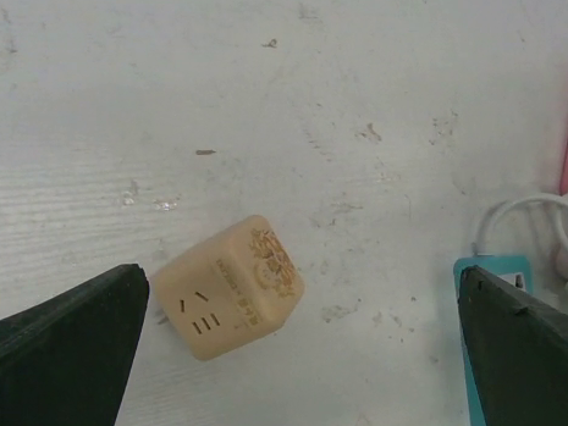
- Suppose the robot picks up the plug seen at (x=229, y=285), then the teal power strip seen at (x=513, y=264). Which way does its hand move between the picks, left or right?
= right
- With the photo rotated by one half turn, is the plug seen at (x=229, y=285) to the right or left of the teal power strip seen at (x=513, y=264)?
= right
